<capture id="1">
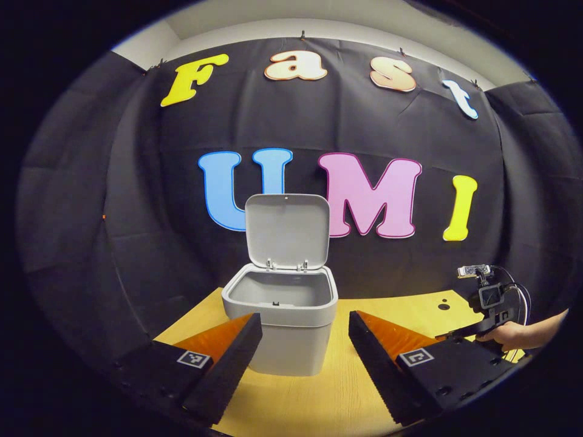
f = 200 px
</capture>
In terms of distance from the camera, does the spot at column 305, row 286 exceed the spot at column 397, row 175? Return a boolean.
false
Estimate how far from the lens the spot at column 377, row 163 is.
56.8 cm
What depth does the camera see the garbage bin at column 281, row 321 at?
26.6 cm
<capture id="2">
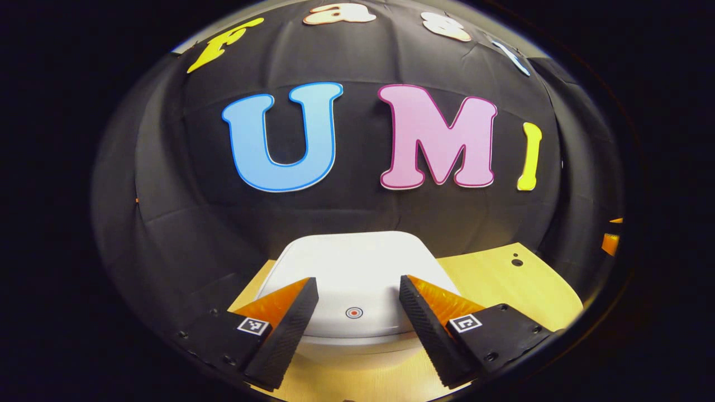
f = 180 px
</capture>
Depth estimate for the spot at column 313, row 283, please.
14.0 cm
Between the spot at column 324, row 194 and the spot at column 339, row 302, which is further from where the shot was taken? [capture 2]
the spot at column 324, row 194
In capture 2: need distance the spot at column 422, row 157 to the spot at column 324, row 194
27.7 cm
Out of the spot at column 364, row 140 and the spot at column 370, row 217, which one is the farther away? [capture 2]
the spot at column 370, row 217
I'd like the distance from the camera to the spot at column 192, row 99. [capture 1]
56.1 cm
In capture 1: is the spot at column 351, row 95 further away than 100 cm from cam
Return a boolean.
false
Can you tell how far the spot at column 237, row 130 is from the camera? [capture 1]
58.6 cm
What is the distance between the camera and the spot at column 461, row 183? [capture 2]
44.8 cm
